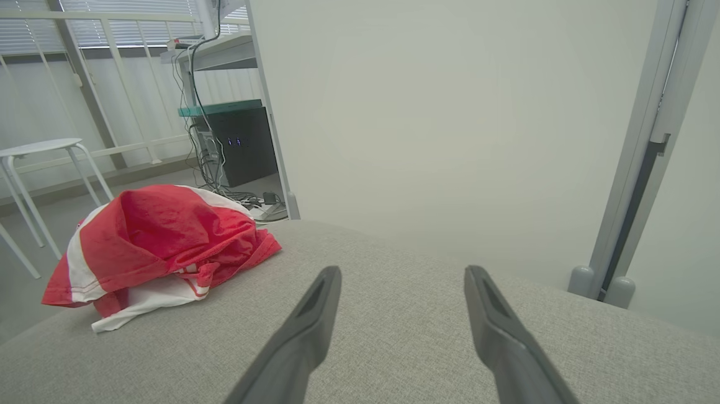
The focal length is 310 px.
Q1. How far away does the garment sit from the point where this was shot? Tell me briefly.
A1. The depth of the garment is 12.7 in.

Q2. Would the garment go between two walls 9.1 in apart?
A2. yes

